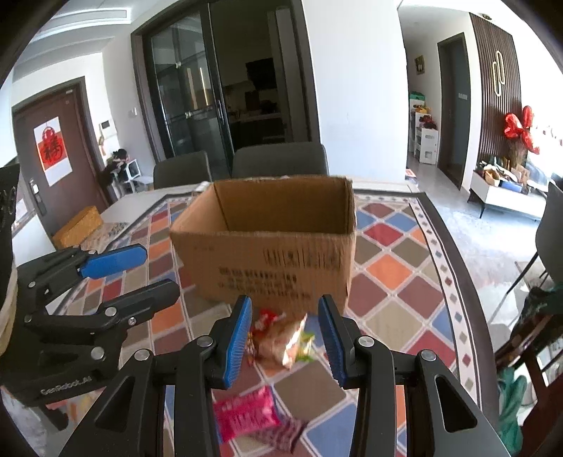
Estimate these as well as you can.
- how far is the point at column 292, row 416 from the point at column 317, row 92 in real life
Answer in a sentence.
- The straight-line distance between the point at column 317, row 92 and the point at column 292, row 416 is 147.4 cm.
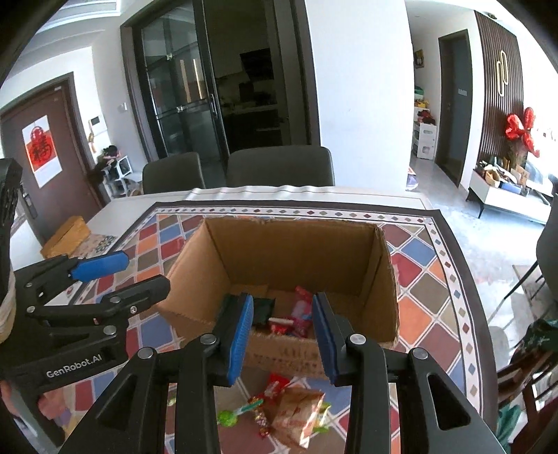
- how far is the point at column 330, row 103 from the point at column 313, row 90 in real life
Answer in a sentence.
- The straight-line distance between the point at column 313, row 90 and the point at column 330, row 103 is 12.7 cm.
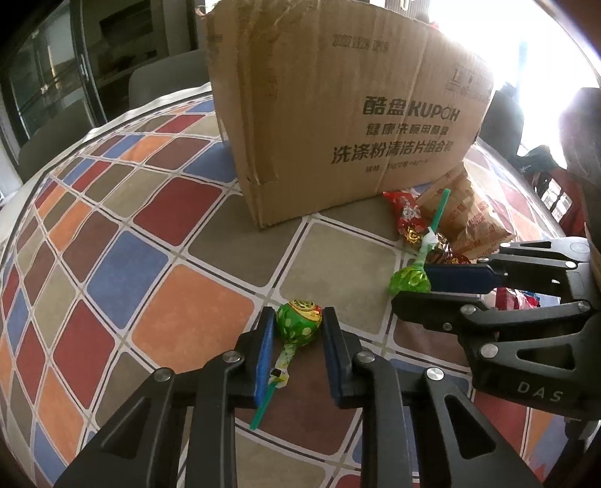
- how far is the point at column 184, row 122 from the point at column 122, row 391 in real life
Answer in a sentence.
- The straight-line distance between the point at column 122, row 391 and the point at column 184, row 122 is 35.8 cm.
